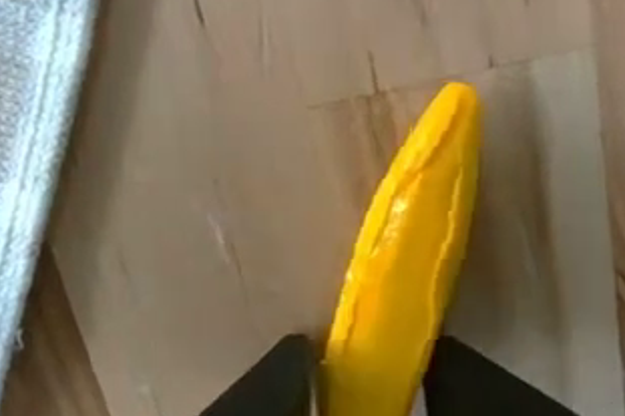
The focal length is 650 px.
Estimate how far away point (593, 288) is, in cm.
10.8
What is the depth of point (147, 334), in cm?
10.8
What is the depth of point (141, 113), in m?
0.097
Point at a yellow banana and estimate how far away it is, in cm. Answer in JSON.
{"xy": [410, 242], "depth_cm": 9.2}
